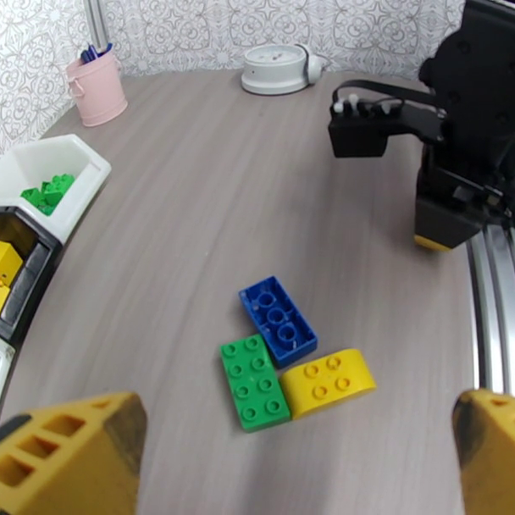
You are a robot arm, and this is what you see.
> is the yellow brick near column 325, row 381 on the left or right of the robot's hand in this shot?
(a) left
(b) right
(b) right
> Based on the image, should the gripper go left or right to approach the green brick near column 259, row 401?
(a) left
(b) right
(a) left
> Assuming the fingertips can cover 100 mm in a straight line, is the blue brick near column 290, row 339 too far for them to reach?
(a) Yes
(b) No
(a) Yes
